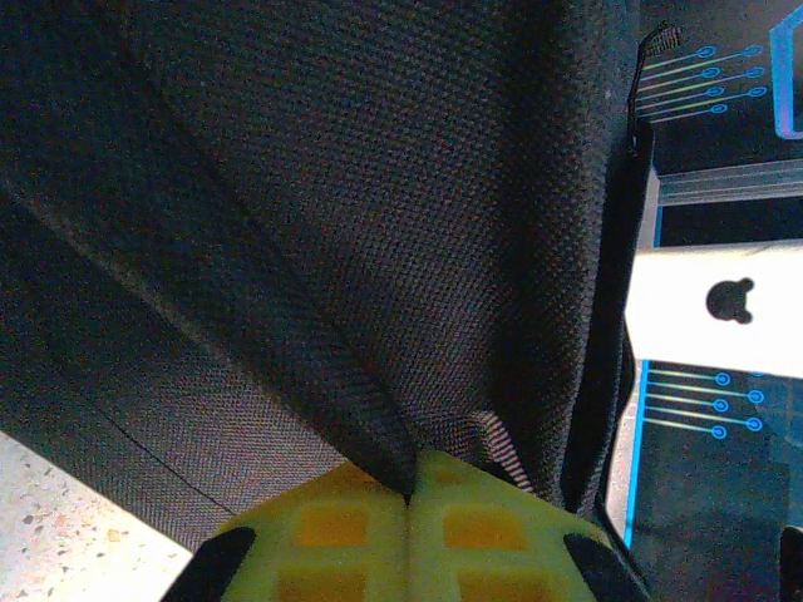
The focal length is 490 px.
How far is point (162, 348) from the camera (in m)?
0.107
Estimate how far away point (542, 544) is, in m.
0.061
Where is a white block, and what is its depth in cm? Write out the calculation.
Pixel: (715, 307)
Edges: (714, 246), (714, 366)
Size in pixels = 366 − 246 = 120 px
True size ≈ 12.2 cm
Depth = focal length × true size ÷ size in pixels = 490 × 12.2 ÷ 120 = 49.8 cm
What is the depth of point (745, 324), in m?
0.459
